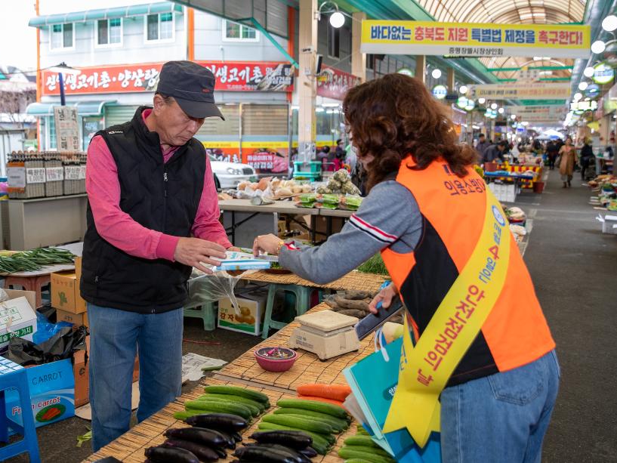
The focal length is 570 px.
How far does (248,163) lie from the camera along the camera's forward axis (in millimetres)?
24461

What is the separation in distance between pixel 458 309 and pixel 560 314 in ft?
20.0

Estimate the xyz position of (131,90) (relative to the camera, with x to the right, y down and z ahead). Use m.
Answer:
(-7.75, -6.17, 24.91)

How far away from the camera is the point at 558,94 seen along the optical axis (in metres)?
26.0

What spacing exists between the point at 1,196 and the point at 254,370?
6955mm

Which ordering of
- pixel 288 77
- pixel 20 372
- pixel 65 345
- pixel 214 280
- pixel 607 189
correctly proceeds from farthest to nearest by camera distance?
pixel 288 77, pixel 607 189, pixel 214 280, pixel 65 345, pixel 20 372

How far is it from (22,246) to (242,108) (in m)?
16.8

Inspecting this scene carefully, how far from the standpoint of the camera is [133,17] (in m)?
24.4

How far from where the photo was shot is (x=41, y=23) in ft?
85.4

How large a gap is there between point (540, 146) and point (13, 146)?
42.8 metres

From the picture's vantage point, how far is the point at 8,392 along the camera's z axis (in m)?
3.91

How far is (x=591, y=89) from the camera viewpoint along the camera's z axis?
921 inches

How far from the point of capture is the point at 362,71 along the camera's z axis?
2146 cm

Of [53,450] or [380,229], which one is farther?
[53,450]

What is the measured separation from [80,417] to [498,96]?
25410 mm

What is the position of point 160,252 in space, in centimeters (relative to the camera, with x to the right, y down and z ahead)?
(-62, 9, 237)

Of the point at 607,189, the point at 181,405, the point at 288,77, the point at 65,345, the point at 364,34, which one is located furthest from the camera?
the point at 288,77

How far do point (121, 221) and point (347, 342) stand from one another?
175 centimetres

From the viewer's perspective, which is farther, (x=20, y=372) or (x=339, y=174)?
(x=339, y=174)

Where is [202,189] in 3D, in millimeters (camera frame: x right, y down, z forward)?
(-523, -204, 2808)

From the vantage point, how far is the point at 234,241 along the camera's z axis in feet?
28.8

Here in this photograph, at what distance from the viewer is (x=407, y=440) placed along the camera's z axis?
1.87 metres
